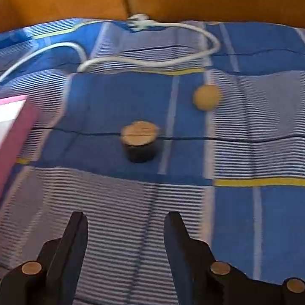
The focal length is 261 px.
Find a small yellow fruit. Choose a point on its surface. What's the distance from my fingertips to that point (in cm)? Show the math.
Where the fingertips would meet: at (127, 220), depth ≈ 12.9 cm
Small yellow fruit: at (207, 97), depth ≈ 24.6 cm
Ahead = object depth - fingertip depth = 24.6 - 12.9 = 11.7 cm
Right of the fingertips ≈ 8.0 cm
Down from the fingertips ≈ -8.7 cm
Distance = √(ahead² + right² + down²) = √(11.7² + 8.0² + (-8.7)²) = 16.6 cm
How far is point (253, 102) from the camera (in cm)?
24.2
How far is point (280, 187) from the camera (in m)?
0.175
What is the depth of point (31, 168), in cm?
24.6
